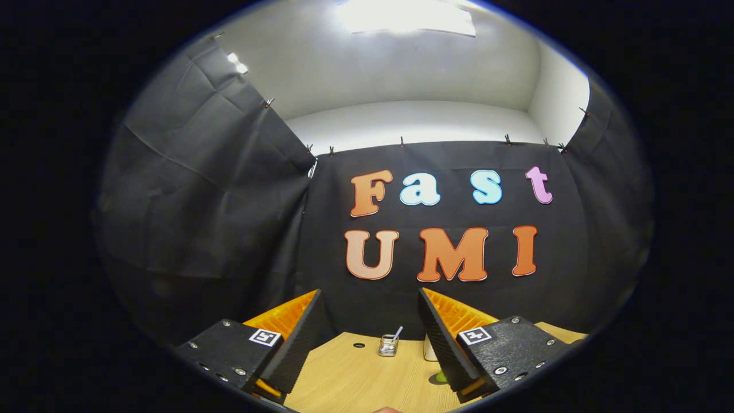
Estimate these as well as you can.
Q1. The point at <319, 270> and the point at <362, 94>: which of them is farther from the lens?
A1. point at <362, 94>

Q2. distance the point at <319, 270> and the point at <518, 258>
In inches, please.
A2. 43.0

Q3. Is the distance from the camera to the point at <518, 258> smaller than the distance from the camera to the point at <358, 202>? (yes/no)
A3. Yes

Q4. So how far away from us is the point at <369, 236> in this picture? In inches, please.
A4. 39.7

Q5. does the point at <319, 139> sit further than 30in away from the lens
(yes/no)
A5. Yes

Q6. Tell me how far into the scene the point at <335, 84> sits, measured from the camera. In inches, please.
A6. 68.8

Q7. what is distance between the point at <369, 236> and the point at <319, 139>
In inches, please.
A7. 55.7

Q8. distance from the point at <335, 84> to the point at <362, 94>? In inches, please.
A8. 15.6

